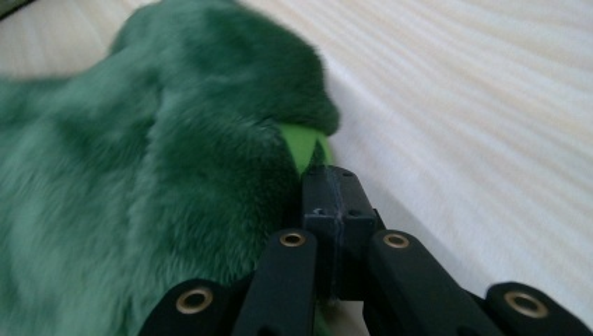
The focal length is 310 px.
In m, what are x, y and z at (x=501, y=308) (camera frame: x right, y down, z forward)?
(0.036, 0.025, 0.053)

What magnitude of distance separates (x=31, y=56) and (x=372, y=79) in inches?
9.40

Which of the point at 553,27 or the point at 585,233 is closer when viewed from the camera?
the point at 585,233

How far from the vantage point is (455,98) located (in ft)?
0.450

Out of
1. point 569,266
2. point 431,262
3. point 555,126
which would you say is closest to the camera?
point 431,262

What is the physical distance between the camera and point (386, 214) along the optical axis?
0.401 ft

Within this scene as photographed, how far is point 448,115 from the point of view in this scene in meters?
0.134

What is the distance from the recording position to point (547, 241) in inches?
4.23

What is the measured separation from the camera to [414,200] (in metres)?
0.122

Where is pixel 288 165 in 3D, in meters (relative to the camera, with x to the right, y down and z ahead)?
(-0.002, -0.001, 0.090)

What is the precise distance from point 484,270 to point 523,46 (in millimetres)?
107

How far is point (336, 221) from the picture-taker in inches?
2.88

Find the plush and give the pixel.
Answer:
(181,161)

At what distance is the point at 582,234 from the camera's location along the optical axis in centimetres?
10.6

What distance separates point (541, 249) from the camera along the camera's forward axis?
10.7 cm

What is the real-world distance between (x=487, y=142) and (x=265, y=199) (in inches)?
3.92

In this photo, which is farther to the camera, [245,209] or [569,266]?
[569,266]

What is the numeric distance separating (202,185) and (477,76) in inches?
5.19
